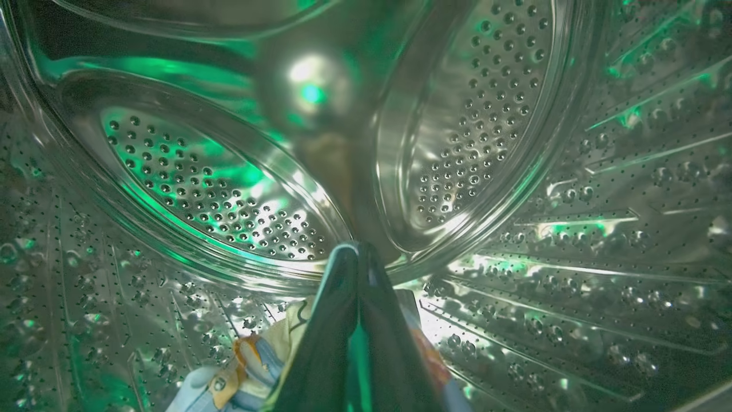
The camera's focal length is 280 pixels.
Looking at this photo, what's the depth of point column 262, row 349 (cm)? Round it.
21
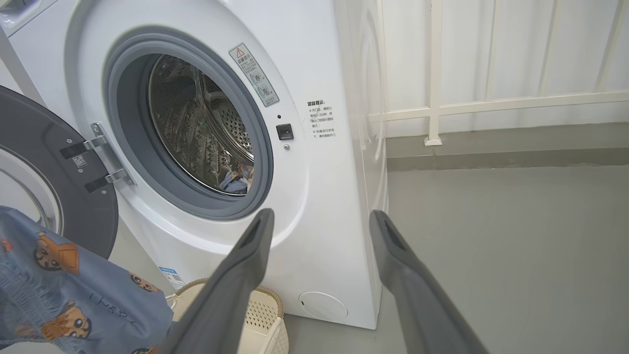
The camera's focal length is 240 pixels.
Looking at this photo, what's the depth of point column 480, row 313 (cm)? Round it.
48
